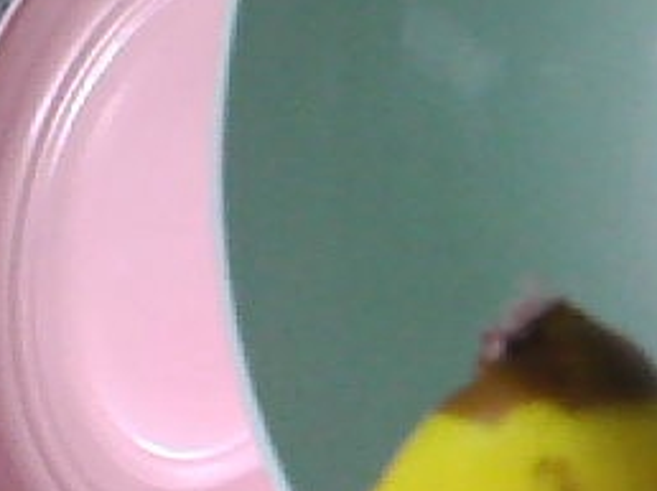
> Seen from the camera, which is farther off, the surface at (490, 44) or the surface at (44, 359)?
surface at (44, 359)
> Seen from the camera, which is farther off, the surface at (640, 186) or the surface at (365, 443)?
surface at (640, 186)
> Seen from the camera, which is farther off, the surface at (258, 64) or the surface at (174, 309)?
surface at (174, 309)
> Checking: how far is the surface at (609, 59) from my camera right now (centimeters)?
23.4
> how far apart the surface at (365, 443) and the surface at (490, 44)
Give it in centimeters.
8.1
